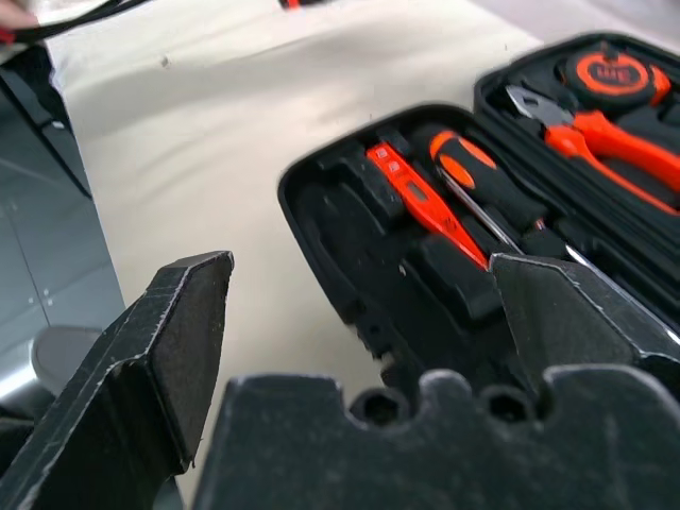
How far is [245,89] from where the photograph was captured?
0.348m

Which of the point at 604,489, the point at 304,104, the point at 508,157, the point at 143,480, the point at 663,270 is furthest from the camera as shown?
the point at 304,104

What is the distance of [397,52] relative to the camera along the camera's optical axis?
1.181ft

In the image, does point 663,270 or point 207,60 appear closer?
point 663,270

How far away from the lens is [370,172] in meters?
0.253

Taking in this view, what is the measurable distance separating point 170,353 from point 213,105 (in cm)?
31.7

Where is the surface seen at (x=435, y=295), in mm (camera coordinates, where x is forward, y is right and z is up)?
(215, 51, -21)

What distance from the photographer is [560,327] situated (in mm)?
74

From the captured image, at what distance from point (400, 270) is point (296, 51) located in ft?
0.822

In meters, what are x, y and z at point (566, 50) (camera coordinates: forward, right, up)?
(0.300, 0.166, 0.146)

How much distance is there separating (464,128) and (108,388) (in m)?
0.263

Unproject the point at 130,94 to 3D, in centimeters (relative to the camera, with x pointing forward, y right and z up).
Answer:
(36.2, -17.7, 13.8)

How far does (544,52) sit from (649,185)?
0.124 meters

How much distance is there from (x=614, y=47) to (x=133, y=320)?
0.358 meters

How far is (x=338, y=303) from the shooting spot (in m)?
0.201

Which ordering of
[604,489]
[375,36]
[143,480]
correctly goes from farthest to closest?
[375,36] > [143,480] > [604,489]

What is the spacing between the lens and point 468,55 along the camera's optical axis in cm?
34.8

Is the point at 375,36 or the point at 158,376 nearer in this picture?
the point at 158,376

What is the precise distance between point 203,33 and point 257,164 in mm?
211

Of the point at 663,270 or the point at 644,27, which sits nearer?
the point at 663,270

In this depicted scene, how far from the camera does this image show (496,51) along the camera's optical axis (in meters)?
0.348

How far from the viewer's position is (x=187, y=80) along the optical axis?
0.366 metres

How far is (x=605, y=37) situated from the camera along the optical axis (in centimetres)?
30.1
